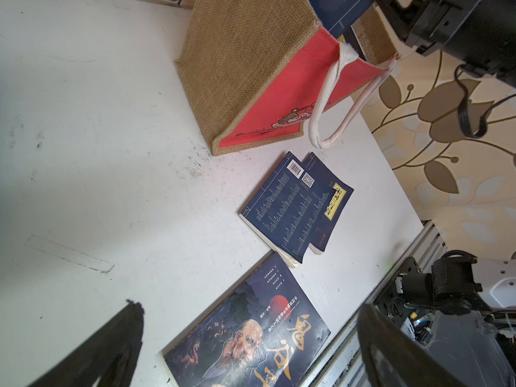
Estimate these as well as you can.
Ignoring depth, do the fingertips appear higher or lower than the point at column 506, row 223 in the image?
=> lower
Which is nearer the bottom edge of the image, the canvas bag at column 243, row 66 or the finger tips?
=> the finger tips
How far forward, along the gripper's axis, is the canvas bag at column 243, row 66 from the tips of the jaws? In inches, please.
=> 10.4
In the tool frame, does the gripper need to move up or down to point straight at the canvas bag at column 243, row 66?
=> up
